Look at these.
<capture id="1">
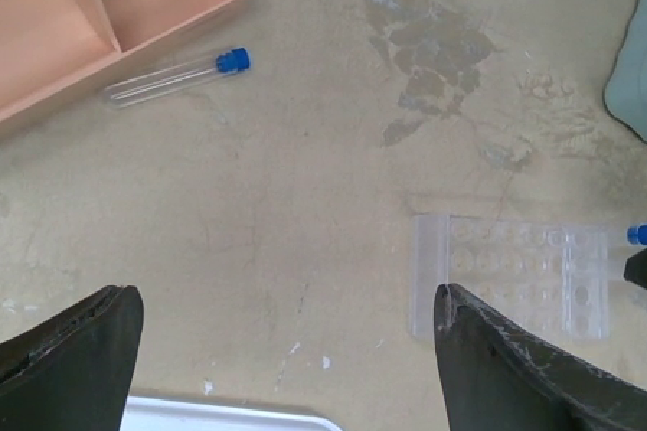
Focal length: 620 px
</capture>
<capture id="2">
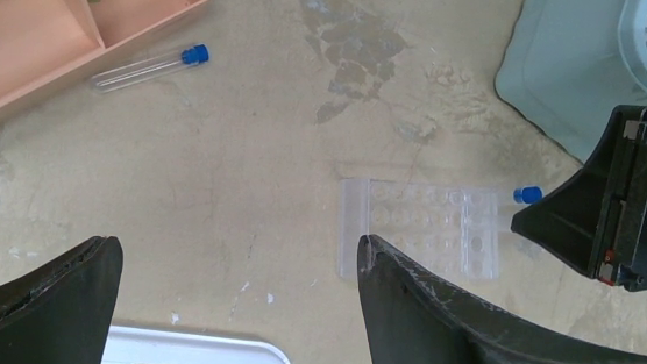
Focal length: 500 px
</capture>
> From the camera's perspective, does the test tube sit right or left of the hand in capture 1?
left
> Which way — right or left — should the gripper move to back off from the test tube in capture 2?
right
